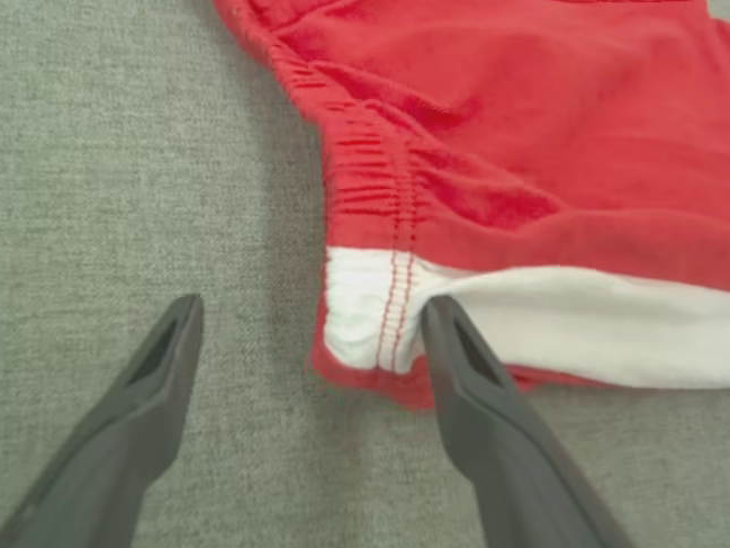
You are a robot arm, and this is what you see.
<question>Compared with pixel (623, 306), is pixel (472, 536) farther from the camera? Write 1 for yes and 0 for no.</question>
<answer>0</answer>
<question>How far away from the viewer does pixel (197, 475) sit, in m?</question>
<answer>0.106 metres</answer>
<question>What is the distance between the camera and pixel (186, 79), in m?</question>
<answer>0.139 metres</answer>
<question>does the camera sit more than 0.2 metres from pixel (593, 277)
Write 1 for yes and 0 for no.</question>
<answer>0</answer>
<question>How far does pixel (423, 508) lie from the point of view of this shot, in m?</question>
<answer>0.120 metres</answer>
